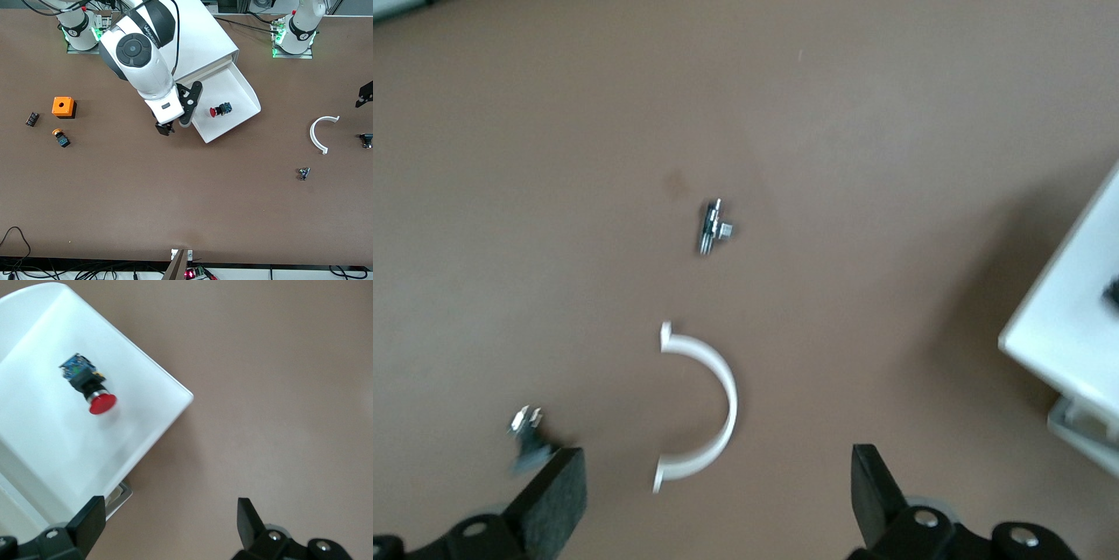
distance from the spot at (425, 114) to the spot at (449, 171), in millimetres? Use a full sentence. The straight-line distance between the spot at (425, 114) and the spot at (449, 171) is 67 mm.
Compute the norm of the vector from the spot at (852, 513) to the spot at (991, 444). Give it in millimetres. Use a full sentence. The direct distance between the spot at (852, 513) and the spot at (991, 444) works out to 203 mm.
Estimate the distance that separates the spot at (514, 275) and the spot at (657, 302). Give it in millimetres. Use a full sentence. The direct distance between the spot at (514, 275) and the spot at (657, 302) works out to 167 mm.
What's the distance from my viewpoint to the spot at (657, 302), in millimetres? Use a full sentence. The camera is separated from the spot at (657, 302) by 538 mm.
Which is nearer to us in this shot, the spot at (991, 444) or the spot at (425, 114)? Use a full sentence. Of the spot at (991, 444) and the spot at (425, 114), the one in front from the camera's view is the spot at (425, 114).
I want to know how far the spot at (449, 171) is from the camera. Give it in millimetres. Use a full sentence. The camera is separated from the spot at (449, 171) by 509 mm.
